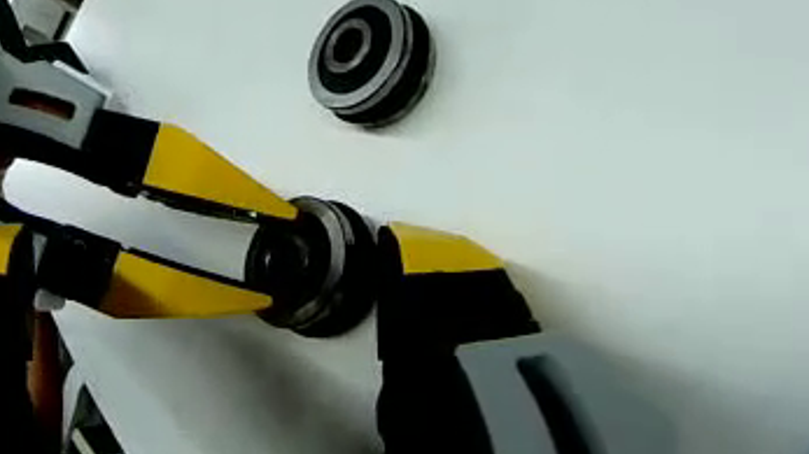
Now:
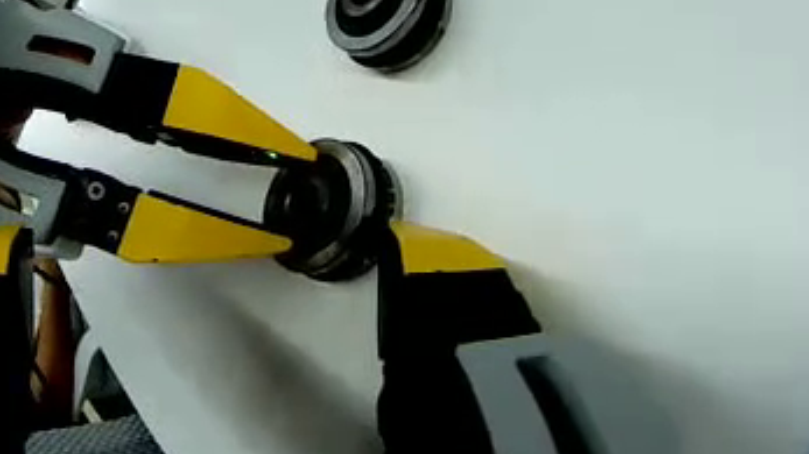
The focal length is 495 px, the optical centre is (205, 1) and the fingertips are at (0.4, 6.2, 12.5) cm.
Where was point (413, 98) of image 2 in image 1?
[397, 151]
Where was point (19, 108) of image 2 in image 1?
[2, 156]
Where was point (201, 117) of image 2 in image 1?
[182, 177]
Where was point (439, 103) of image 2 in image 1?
[423, 153]
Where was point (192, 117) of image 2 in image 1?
[172, 177]
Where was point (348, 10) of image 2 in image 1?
[330, 67]
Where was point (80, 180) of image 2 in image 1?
[62, 235]
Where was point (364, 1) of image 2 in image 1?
[347, 58]
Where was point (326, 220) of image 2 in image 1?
[307, 277]
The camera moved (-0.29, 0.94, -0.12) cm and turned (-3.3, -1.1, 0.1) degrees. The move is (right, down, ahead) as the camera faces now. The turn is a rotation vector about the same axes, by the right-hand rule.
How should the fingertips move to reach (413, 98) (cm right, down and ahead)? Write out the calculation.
Same point in image 1: (397, 151)
Lens distortion: too large to triangulate
Depth by eye ~ 14.2 cm
Right of the camera ~ 6.5 cm
Down from the camera ~ 3.0 cm
Offset = (right, down, depth) - fingertips = (6.5, 3.0, 14.2) - (0.4, 6.2, 12.5) = (6.1, -3.2, 1.7) cm
Would closing now pinch that exact spot? no
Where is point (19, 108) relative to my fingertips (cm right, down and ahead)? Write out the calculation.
Same point in image 1: (2, 156)
Lens distortion: too large to triangulate
Depth by eye ~ 16.8 cm
Right of the camera ~ -6.7 cm
Down from the camera ~ 3.9 cm
Offset = (right, down, depth) - fingertips = (-6.7, 3.9, 16.8) - (0.4, 6.2, 12.5) = (-7.1, -2.3, 4.3) cm
Would closing now pinch that exact spot? no
